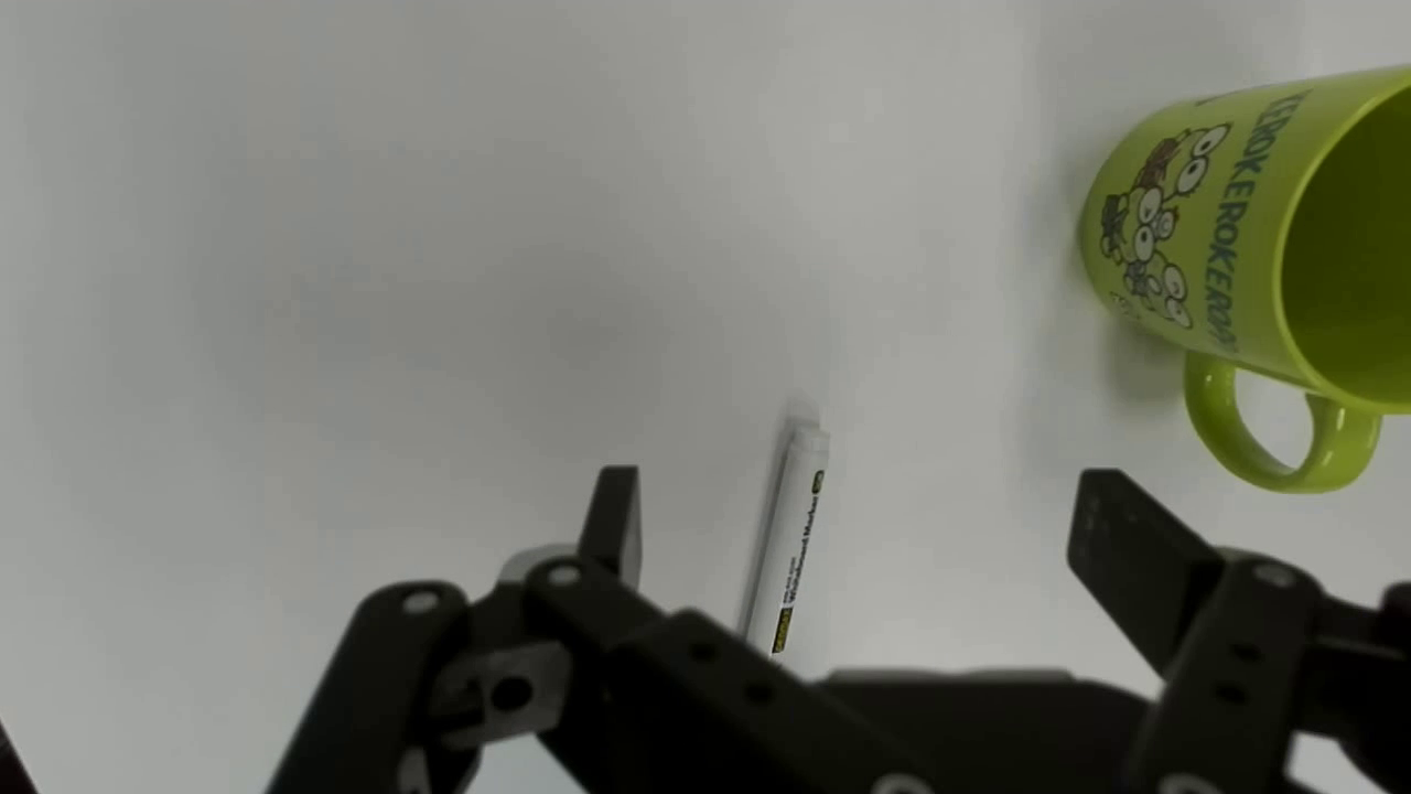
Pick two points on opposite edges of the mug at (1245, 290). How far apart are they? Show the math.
Physical span ~ 11.8 cm
Endpoints: (1245, 89), (1245, 480)
Apparent span = 480 - 89 = 391 px
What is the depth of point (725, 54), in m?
0.263
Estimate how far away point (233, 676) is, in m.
0.318
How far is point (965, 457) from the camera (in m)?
0.304
